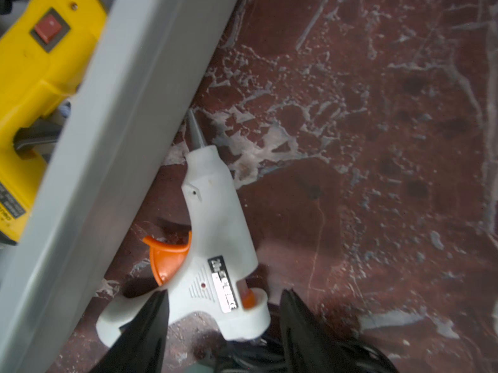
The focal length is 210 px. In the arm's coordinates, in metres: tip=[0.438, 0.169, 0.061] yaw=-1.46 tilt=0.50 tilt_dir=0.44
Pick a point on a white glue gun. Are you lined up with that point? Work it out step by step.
White glue gun: at (201, 270)
Going straight down, the gripper lands at: (231, 277)
Error right in the image ≈ -0.017 m
Error up in the image ≈ 0.002 m
Image right, in the arm's axes = (cos(yaw), sin(yaw)) = (cos(-1.46), sin(-1.46)) = (0.111, -0.994)
Image up, in the arm's axes = (-sin(yaw), cos(yaw)) = (0.994, 0.111)
Move = error right * image right + error up * image up = -0.017 * (0.111, -0.994) + 0.002 * (0.994, 0.111) = (0.000, 0.017) m
Target = tip + move = (0.438, 0.169) + (0.000, 0.017) = (0.438, 0.186) m
Distance to move = sqrt(0.000^2 + 0.017^2) = 0.017 m
Lined up (within 0.02 m)? 0.017 < 0.02, so yes
